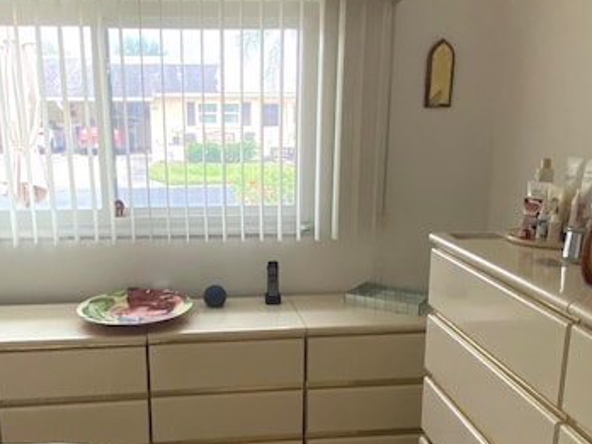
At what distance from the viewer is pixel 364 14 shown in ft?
7.99

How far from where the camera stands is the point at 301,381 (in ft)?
7.37

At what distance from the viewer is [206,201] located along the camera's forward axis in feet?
8.20

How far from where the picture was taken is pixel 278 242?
2602 millimetres

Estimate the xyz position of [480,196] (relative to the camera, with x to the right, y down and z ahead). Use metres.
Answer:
(0.75, -0.10, 2.71)

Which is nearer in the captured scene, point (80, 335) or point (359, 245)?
point (80, 335)

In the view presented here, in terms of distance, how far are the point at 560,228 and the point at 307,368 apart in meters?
0.96

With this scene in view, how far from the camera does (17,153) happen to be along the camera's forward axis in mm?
2355

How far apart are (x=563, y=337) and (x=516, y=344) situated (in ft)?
0.58

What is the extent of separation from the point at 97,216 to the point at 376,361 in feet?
3.87

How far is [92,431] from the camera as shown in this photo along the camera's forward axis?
2150 millimetres

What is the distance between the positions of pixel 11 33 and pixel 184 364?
1317mm

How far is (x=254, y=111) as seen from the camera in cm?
246

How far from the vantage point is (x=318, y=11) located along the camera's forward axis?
2.46 meters

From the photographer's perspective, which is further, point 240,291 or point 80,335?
point 240,291

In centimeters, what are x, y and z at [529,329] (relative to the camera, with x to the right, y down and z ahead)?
(48, 22, 134)

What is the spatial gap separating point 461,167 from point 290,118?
730mm

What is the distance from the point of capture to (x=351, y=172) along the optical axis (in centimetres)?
255

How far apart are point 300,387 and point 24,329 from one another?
0.99 meters

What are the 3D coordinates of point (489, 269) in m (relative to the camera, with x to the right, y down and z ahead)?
(0.45, 0.11, 1.53)
